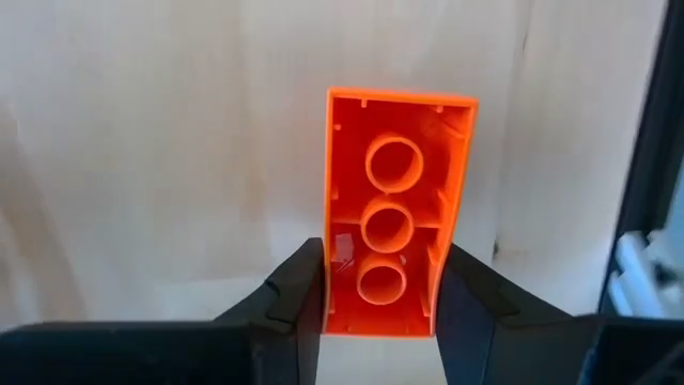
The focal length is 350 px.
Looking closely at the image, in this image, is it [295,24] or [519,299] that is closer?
[519,299]

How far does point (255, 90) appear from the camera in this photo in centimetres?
11.4

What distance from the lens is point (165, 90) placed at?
0.111m

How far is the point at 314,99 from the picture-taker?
0.117m

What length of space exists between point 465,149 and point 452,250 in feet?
0.104

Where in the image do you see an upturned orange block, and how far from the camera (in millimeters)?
[393, 209], 88 millimeters

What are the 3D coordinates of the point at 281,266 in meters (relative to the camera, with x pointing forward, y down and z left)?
(0.082, 0.017, 0.015)

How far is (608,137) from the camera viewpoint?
0.133 m

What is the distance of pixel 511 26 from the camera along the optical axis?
0.379 feet

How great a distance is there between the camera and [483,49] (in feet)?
0.384

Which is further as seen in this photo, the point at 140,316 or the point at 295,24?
the point at 140,316

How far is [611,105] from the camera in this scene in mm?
129

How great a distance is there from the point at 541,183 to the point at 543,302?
8.3 centimetres

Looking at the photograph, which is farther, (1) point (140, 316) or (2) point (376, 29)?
(1) point (140, 316)

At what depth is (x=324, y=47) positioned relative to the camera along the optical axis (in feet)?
0.366

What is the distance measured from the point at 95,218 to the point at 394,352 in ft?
0.436

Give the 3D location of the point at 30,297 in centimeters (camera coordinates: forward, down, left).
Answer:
(12.9, 3.8, 11.8)

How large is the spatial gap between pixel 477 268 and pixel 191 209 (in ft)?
0.319
